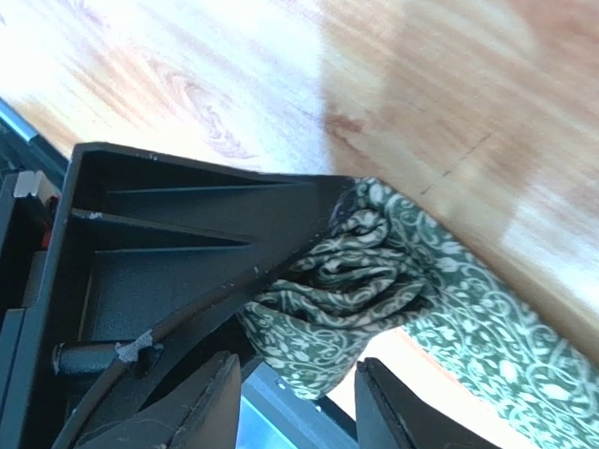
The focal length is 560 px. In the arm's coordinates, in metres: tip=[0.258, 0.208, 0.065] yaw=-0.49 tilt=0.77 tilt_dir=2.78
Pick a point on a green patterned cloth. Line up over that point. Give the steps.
Green patterned cloth: at (389, 277)
Going straight down, the gripper lands at: (396, 268)
Offset right in the picture ≈ 0.000 m
Offset up in the picture ≈ -0.001 m
Picture right, in the arm's axes = (cos(yaw), sin(yaw)) = (cos(-0.49), sin(-0.49)) = (0.882, -0.471)
Picture up, in the arm's axes = (-sin(yaw), cos(yaw)) = (0.471, 0.882)
Move = offset right × picture right + offset up × picture up = 0.000 × (0.882, -0.471) + (-0.001) × (0.471, 0.882) = (0.000, -0.001) m
Goal = tip + move = (0.258, 0.208) + (0.000, -0.001) = (0.258, 0.207) m
Length of the move = √(0.000² + (-0.001)²) = 0.001 m
Lined up before the move (within 0.02 m)? 0.001 < 0.02, so yes
